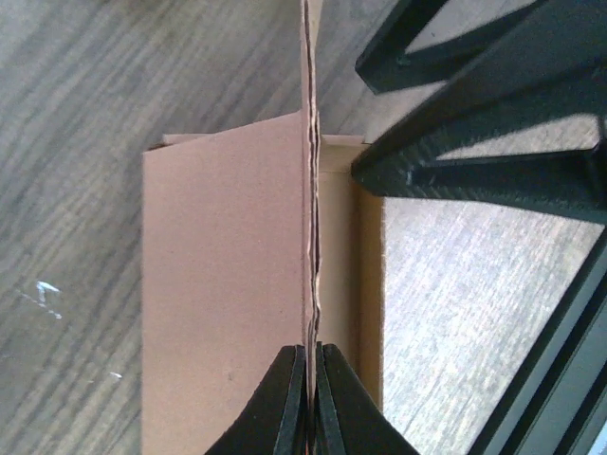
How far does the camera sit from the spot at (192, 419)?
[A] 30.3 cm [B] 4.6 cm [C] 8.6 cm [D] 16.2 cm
D

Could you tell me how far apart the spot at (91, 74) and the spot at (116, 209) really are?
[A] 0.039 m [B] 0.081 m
B

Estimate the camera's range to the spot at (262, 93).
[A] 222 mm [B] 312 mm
A

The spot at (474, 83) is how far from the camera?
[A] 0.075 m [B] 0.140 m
A

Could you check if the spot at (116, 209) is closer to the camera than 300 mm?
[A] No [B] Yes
B

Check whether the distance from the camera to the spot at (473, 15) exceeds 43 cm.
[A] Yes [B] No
B

